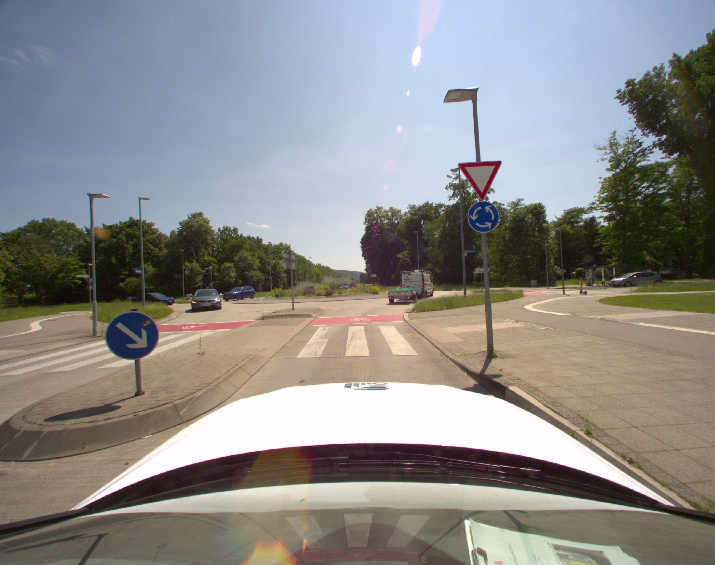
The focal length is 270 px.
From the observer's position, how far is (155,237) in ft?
187

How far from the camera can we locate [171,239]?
60.8 m

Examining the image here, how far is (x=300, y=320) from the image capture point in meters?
10.5

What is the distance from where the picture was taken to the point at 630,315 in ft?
25.2

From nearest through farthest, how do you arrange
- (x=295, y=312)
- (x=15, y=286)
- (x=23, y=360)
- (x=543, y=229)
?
(x=23, y=360) < (x=295, y=312) < (x=543, y=229) < (x=15, y=286)

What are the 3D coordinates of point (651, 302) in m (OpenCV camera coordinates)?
(10.83, 0.80, 10.04)

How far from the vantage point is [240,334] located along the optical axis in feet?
26.2

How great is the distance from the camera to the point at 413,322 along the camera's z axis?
955cm

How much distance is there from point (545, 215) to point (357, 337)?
44339mm

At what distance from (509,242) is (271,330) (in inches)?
1726

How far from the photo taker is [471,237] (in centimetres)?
4530

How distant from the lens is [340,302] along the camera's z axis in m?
19.2

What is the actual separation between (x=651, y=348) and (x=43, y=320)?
94.8 ft

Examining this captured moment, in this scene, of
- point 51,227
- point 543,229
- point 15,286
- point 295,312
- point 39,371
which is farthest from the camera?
point 51,227

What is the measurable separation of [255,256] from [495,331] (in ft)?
215

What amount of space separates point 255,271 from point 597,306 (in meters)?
62.1

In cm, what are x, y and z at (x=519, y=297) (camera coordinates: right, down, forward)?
(1046, 107, 1788)

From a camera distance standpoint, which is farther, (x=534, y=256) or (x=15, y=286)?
(x=15, y=286)

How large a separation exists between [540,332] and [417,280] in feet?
43.9

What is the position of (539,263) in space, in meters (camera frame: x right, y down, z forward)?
(26.56, -2.62, 40.24)

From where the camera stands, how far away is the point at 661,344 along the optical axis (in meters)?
4.72

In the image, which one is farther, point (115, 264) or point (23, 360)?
point (115, 264)

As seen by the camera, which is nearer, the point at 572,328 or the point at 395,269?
the point at 572,328
